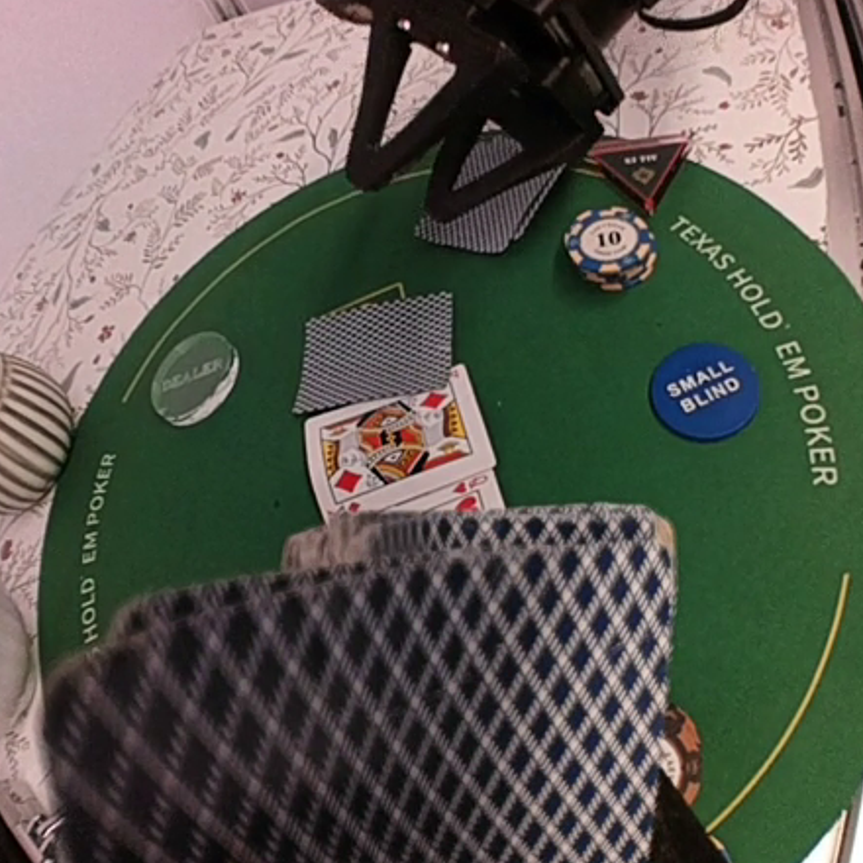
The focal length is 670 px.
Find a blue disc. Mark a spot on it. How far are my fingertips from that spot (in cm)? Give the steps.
Where the fingertips would meet: pixel (504, 789), depth ≈ 9.4 cm
Blue disc: pixel (707, 391), depth ≈ 27.8 cm
Ahead = object depth - fingertip depth = 27.8 - 9.4 = 18.4 cm
Right of the fingertips ≈ 8.8 cm
Down from the fingertips ≈ -7.8 cm
Straight-line distance = sqrt(ahead^2 + right^2 + down^2) = sqrt(18.4^2 + 8.8^2 + (-7.8)^2) = 21.8 cm
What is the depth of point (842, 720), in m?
0.209
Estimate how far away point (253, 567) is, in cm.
30.1
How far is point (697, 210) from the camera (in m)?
0.329
